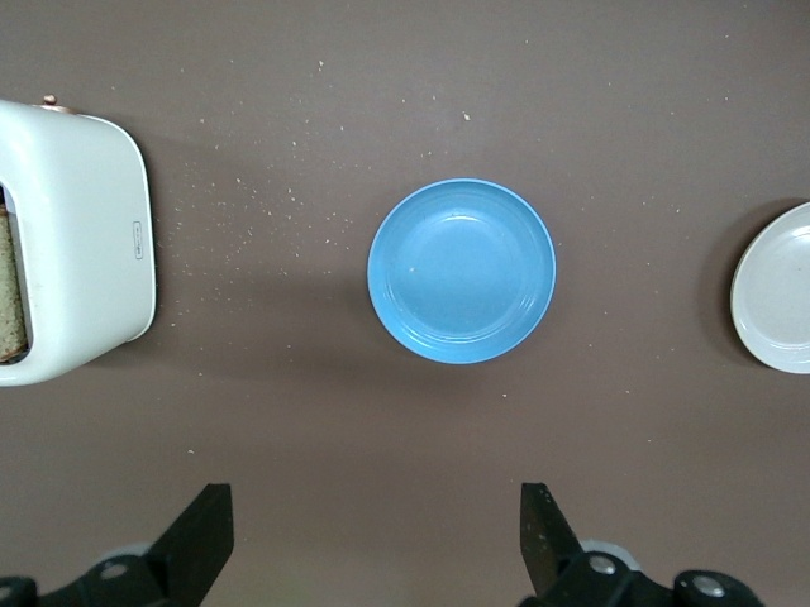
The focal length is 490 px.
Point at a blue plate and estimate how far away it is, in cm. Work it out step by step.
Pixel: (463, 269)
Edge pixels: (367, 271), (556, 271)
Apparent size = 556 - 367 = 189 px
Real size ≈ 20.0 cm
Distance = focal length × real size / apparent size = 490 × 20.0 / 189 = 51.9 cm
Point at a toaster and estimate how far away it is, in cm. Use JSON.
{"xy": [82, 239], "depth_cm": 39.7}
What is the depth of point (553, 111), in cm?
50.3
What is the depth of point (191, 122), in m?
0.496
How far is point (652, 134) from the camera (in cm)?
51.1
